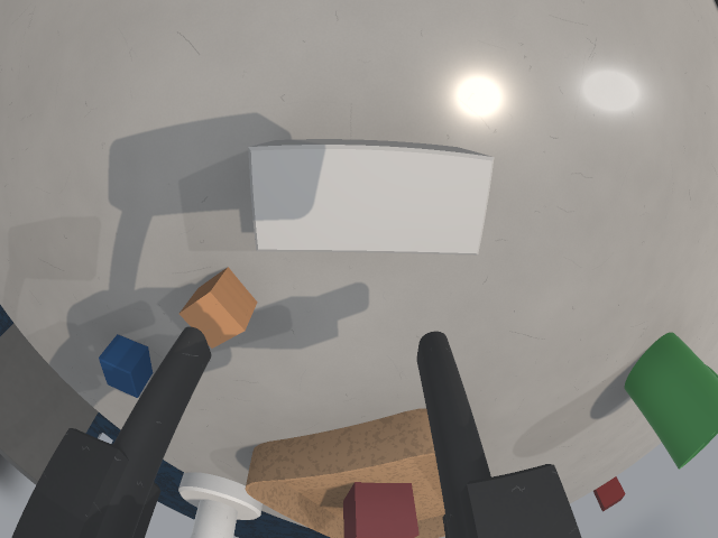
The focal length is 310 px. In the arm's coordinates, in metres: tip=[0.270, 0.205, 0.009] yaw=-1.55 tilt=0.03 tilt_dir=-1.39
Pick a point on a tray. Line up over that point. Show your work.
Tray: pixel (346, 456)
Where the gripper would land: (318, 281)
Offset right in the image ≈ 0.009 m
Offset up in the image ≈ -0.108 m
Image right, in the arm's axes = (cos(yaw), sin(yaw)) = (cos(-1.55), sin(-1.55)) = (0.021, -1.000)
Image up, in the arm's axes = (-sin(yaw), cos(yaw)) = (1.000, 0.021)
Move = offset right · image right + offset up · image up = 0.009 · (0.021, -1.000) + (-0.108) · (1.000, 0.021) = (-0.108, -0.011) m
Target = tip + move = (0.270, 0.205) + (-0.108, -0.011) = (0.162, 0.194) m
Distance to move = √((-0.108)² + (-0.011)²) = 0.109 m
Lined up to begin with (within 0.02 m)? 0.109 ≥ 0.02, so no
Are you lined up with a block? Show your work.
Block: pixel (220, 308)
Where the gripper would land: (318, 281)
Offset right in the image ≈ -0.037 m
Offset up in the image ≈ 0.000 m
Image right, in the arm's axes = (cos(yaw), sin(yaw)) = (cos(-1.55), sin(-1.55)) = (0.021, -1.000)
Image up, in the arm's axes = (-sin(yaw), cos(yaw)) = (1.000, 0.021)
Move = offset right · image right + offset up · image up = -0.037 · (0.021, -1.000) + 0.000 · (1.000, 0.021) = (-0.001, 0.037) m
Target = tip + move = (0.270, 0.205) + (-0.001, 0.037) = (0.269, 0.242) m
Distance to move = √((-0.001)² + 0.037²) = 0.037 m
Lined up (within 0.02 m)? 0.037 ≥ 0.02, so no
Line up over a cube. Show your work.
Cube: pixel (379, 511)
Where the gripper would land: (318, 281)
Offset right in the image ≈ 0.033 m
Offset up in the image ≈ -0.200 m
Image right, in the arm's axes = (cos(yaw), sin(yaw)) = (cos(-1.55), sin(-1.55)) = (0.021, -1.000)
Image up, in the arm's axes = (-sin(yaw), cos(yaw)) = (1.000, 0.021)
Move = offset right · image right + offset up · image up = 0.033 · (0.021, -1.000) + (-0.200) · (1.000, 0.021) = (-0.199, -0.037) m
Target = tip + move = (0.270, 0.205) + (-0.199, -0.037) = (0.071, 0.168) m
Distance to move = √((-0.199)² + (-0.037)²) = 0.202 m
Lined up to begin with (within 0.02 m)? 0.202 ≥ 0.02, so no
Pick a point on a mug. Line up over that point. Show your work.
Mug: pixel (665, 391)
Where the gripper would land: (318, 281)
Offset right in the image ≈ 0.257 m
Offset up in the image ≈ -0.085 m
Image right, in the arm's axes = (cos(yaw), sin(yaw)) = (cos(-1.55), sin(-1.55)) = (0.021, -1.000)
Image up, in the arm's axes = (-sin(yaw), cos(yaw)) = (1.000, 0.021)
Move = offset right · image right + offset up · image up = 0.257 · (0.021, -1.000) + (-0.085) · (1.000, 0.021) = (-0.080, -0.259) m
Target = tip + move = (0.270, 0.205) + (-0.080, -0.259) = (0.190, -0.054) m
Distance to move = √((-0.080)² + (-0.259)²) = 0.271 m
Lined up to begin with (within 0.02 m)? 0.271 ≥ 0.02, so no
